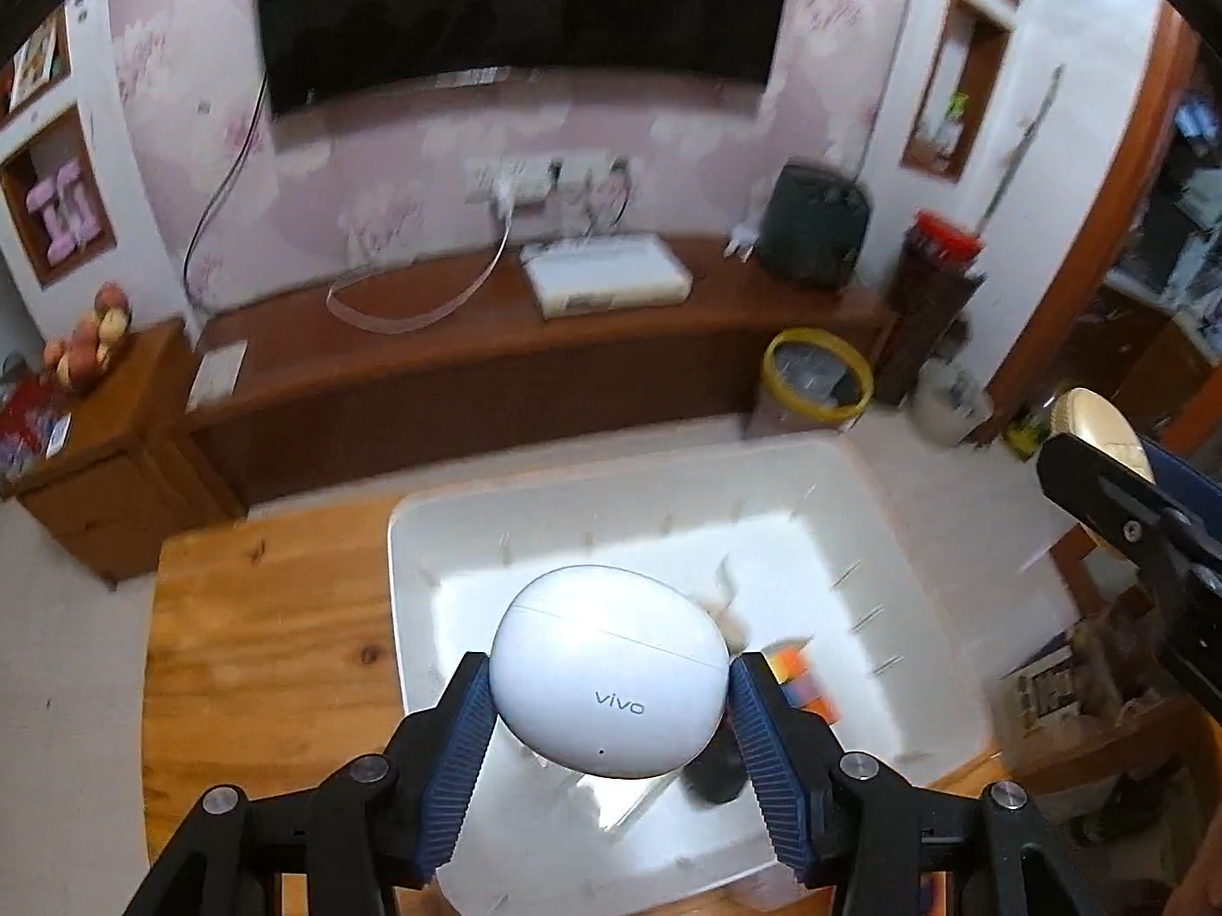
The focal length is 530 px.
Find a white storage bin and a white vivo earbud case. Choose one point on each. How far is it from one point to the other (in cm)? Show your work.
White storage bin: pixel (792, 515), depth ~ 41.2 cm
White vivo earbud case: pixel (605, 667), depth ~ 9.7 cm
Gap in the image plane ~ 15.3 cm
Depth gap = 41.2 - 9.7 = 31.5 cm
Total distance = sqrt(gap in the image plane**2 + depth gap**2) = sqrt(15.3**2 + 31.5**2) = 35.0 cm
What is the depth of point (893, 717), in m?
0.322
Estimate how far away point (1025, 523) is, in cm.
130.7
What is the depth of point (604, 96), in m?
0.875
